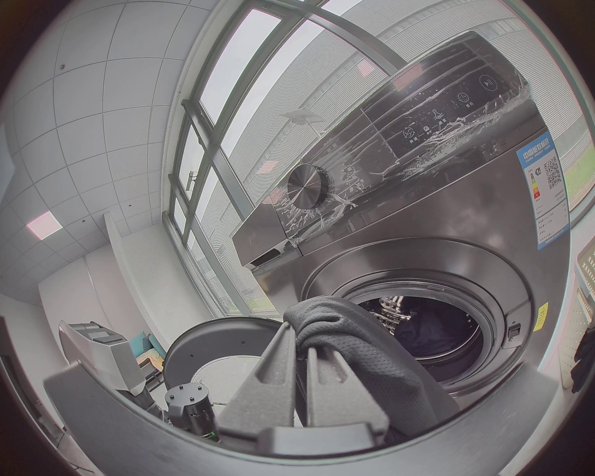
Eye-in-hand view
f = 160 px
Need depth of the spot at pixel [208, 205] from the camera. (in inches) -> Approximately 79.5 in.
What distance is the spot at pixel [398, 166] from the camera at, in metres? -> Roughly 0.133 m.
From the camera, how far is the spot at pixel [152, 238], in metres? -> I'd estimate 3.005 m.
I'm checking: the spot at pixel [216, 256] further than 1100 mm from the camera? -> Yes.
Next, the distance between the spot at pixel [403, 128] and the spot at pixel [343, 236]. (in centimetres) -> Somewhere around 14.4 cm.
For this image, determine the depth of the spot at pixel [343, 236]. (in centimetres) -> It's 21.1 cm away.
